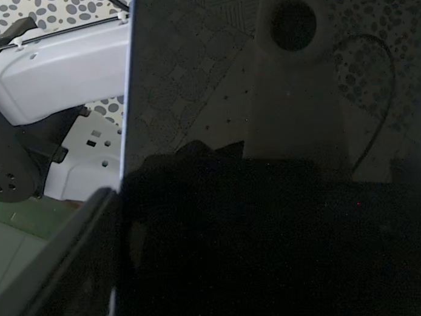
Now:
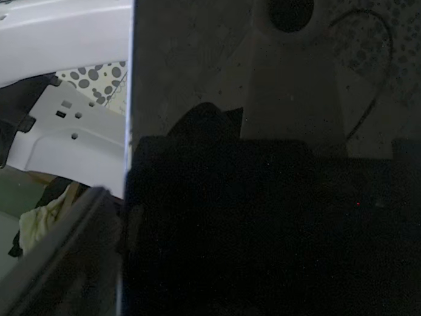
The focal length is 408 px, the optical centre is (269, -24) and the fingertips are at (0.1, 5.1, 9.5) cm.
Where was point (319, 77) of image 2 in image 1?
[320, 99]
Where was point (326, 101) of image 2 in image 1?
[330, 123]
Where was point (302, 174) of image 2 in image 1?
[306, 192]
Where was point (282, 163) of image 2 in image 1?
[294, 182]
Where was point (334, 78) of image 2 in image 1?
[336, 99]
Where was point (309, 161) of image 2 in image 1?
[314, 179]
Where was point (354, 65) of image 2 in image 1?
[344, 89]
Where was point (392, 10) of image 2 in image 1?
[379, 31]
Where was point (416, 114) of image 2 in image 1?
[410, 137]
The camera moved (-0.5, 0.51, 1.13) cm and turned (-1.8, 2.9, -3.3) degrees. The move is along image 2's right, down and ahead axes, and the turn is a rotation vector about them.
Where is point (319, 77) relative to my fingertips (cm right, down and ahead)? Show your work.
Same point in image 1: (320, 99)
Lens distortion: small
With the camera's turn undone = (320, 99) rotated by (1.8, -2.9, 3.3) degrees = (292, 87)
Disparity in x = 292 - 319 = -27 px
Pixels from centre = 292 - 269 = 23 px
Depth = (focal length * move right - pixels from centre * move ahead) / disparity = (408 * (-0.5) - 23 * 1.13) / (-27) = (-204 - 25.99) / (-27) = -229.99 / (-27) = 8.5 cm
Right of the camera = (x - centre x) * depth / focal length = (319 - 269) * 8.5 / 408 = 1.0 cm
Down from the camera = (y - centre y) * depth / focal length = (77 - (-24)) * 8.5 / 408 = 2.1 cm
Offset = (right, down, depth) - fingertips = (1.0, 2.1, 8.5) - (0.1, 5.1, 9.5) = (0.9, -3.0, -1.0) cm
Between the fingers? no
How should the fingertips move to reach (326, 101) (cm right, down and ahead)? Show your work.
Same point in image 1: (330, 123)
Lens distortion: small
With the camera's turn undone = (330, 123) rotated by (1.8, -2.9, 3.3) degrees = (300, 111)
Disparity in x = 300 - 326 = -26 px
Pixels from centre = 300 - 269 = 31 px
Depth = (focal length * move right - pixels from centre * move ahead) / disparity = (408 * (-0.5) - 31 * 1.13) / (-26) = (-204 - 35.03) / (-26) = -239.03 / (-26) = 9.2 cm
Right of the camera ≈ 1.3 cm
Down from the camera ≈ 2.6 cm
Offset = (right, down, depth) - fingertips = (1.3, 2.6, 9.2) - (0.1, 5.1, 9.5) = (1.2, -2.5, -0.3) cm
Between the fingers? no
